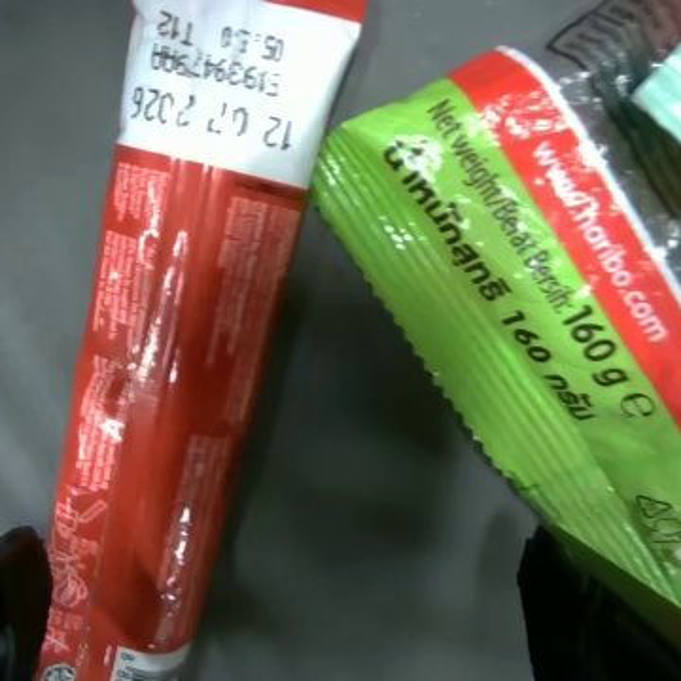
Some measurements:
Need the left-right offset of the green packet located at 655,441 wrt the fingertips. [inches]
2.2 in right, more or less.
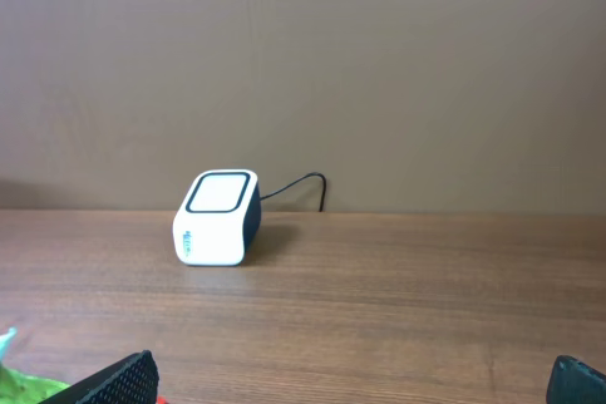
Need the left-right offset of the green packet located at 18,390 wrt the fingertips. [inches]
10.1 in left, more or less.
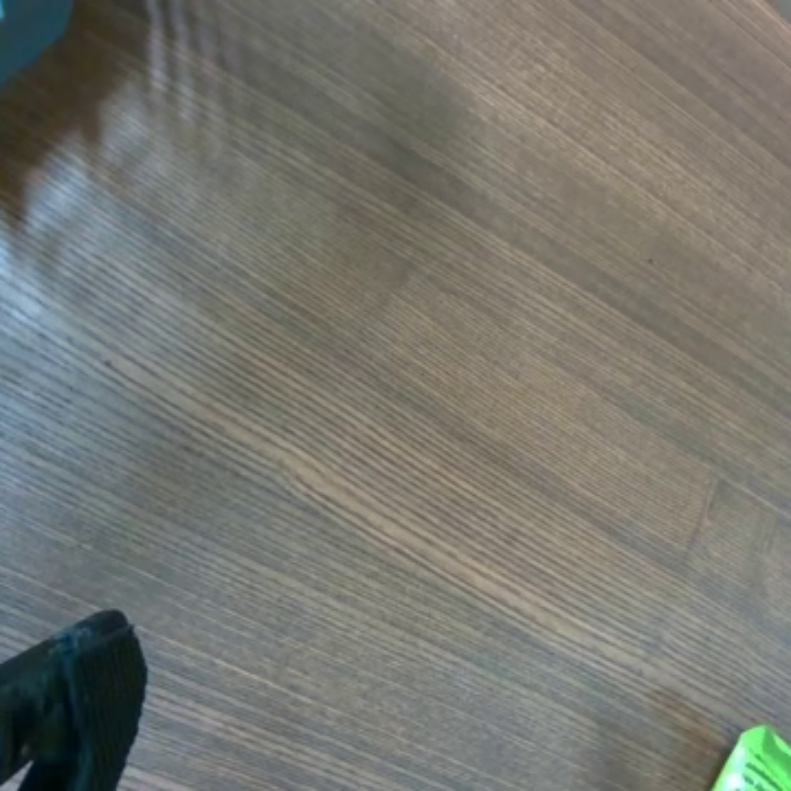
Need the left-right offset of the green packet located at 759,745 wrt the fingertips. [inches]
3.9 in right, more or less.
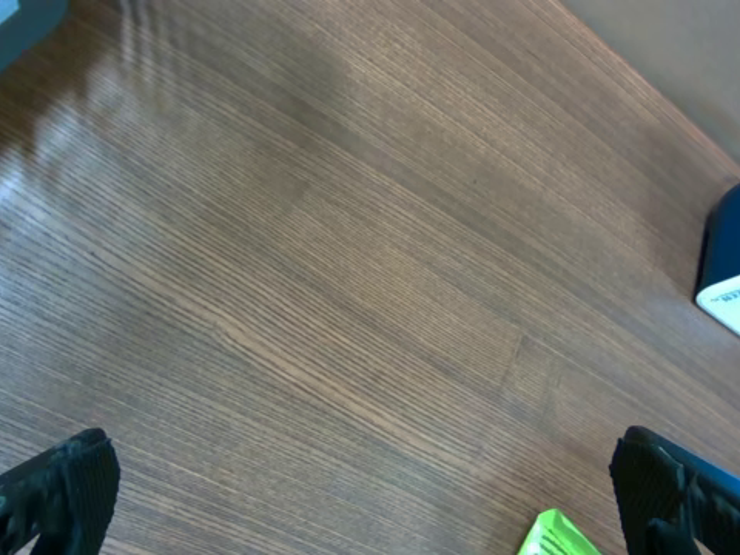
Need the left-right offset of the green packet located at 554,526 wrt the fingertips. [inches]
4.0 in right, more or less.
